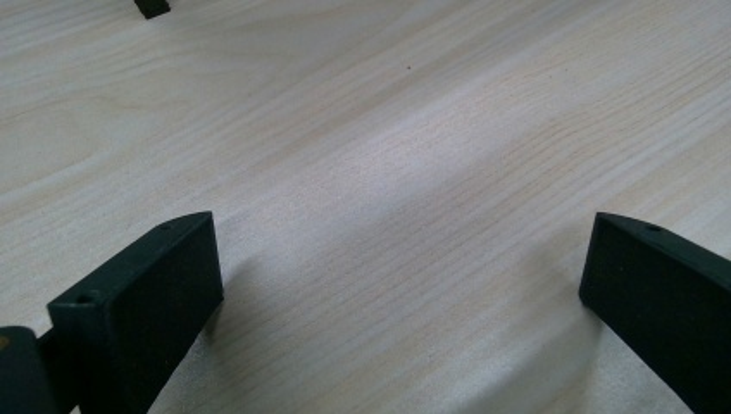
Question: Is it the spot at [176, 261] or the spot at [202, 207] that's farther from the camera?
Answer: Seen from the camera, of the spot at [176, 261] and the spot at [202, 207] the further one is the spot at [202, 207].

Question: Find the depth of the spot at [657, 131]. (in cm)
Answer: In this image, the depth of the spot at [657, 131] is roughly 16.4cm.

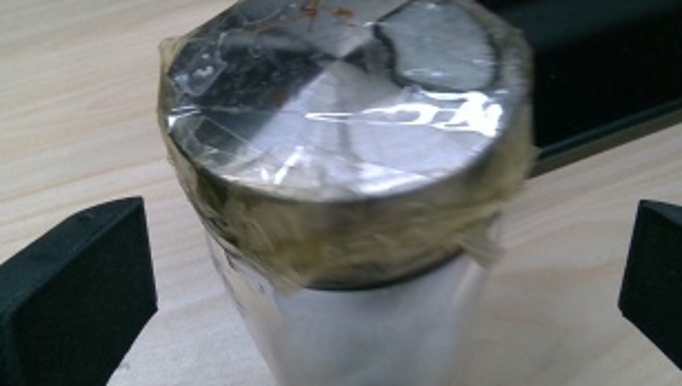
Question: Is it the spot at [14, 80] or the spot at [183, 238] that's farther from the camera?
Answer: Seen from the camera, of the spot at [14, 80] and the spot at [183, 238] the further one is the spot at [14, 80].

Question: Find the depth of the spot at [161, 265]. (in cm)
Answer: In this image, the depth of the spot at [161, 265] is roughly 19.4cm.

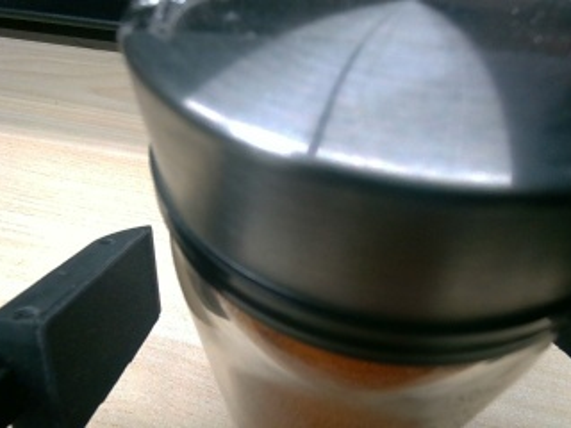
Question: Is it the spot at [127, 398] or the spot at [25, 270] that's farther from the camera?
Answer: Seen from the camera, of the spot at [127, 398] and the spot at [25, 270] the further one is the spot at [25, 270].

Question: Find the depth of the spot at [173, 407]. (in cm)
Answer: In this image, the depth of the spot at [173, 407] is roughly 18.1cm.

